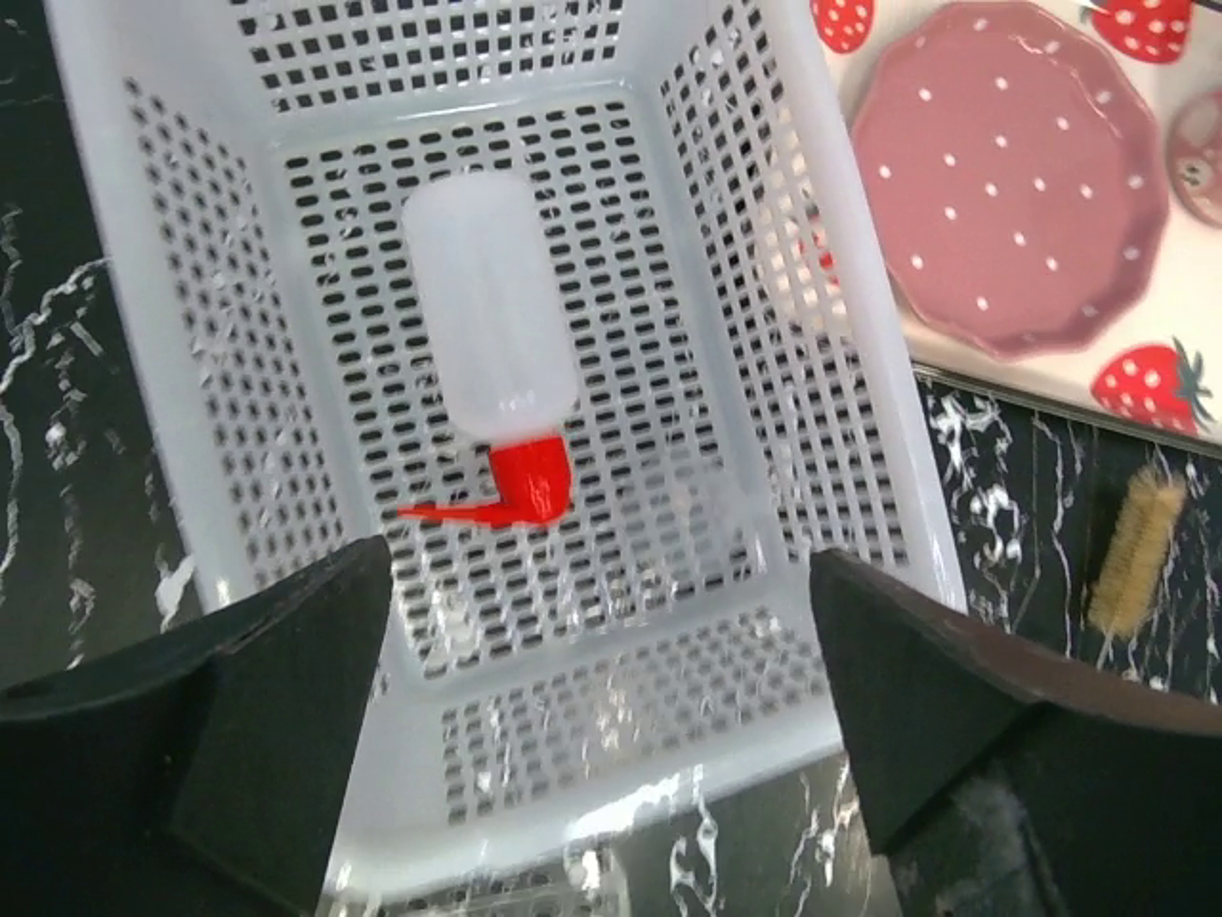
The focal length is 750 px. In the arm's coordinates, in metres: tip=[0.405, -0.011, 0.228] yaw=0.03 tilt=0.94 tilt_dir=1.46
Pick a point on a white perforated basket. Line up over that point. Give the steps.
White perforated basket: at (592, 669)
Spot straight below the gripper: (521, 530)
Error right in the image ≈ 0.033 m
Error up in the image ≈ -0.064 m
Image right, in the arm's axes = (cos(yaw), sin(yaw)) = (cos(0.03), sin(0.03)) = (1.000, 0.030)
Image up, in the arm's axes = (-sin(yaw), cos(yaw)) = (-0.030, 1.000)
Move = error right × image right + error up × image up = 0.033 × (1.000, 0.030) + (-0.064) × (-0.030, 1.000) = (0.035, -0.063) m
Goal = tip + move = (0.405, -0.011) + (0.035, -0.063) = (0.440, -0.074) m
Length of the move = √(0.035² + (-0.063)²) = 0.072 m
Already lined up (within 0.02 m)? 0.072 ≥ 0.02, so no
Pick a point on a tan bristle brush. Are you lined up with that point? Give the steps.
Tan bristle brush: at (1121, 602)
Spot straight below the gripper: (521, 530)
Error right in the image ≈ 0.330 m
Error up in the image ≈ -0.038 m
Image right, in the arm's axes = (cos(yaw), sin(yaw)) = (cos(0.03), sin(0.03)) = (1.000, 0.030)
Image up, in the arm's axes = (-sin(yaw), cos(yaw)) = (-0.030, 1.000)
Move = error right × image right + error up × image up = 0.330 × (1.000, 0.030) + (-0.038) × (-0.030, 1.000) = (0.331, -0.028) m
Goal = tip + move = (0.405, -0.011) + (0.331, -0.028) = (0.736, -0.039) m
Length of the move = √(0.331² + (-0.028)²) = 0.332 m
Lined up (within 0.02 m)? 0.332 ≥ 0.02, so no
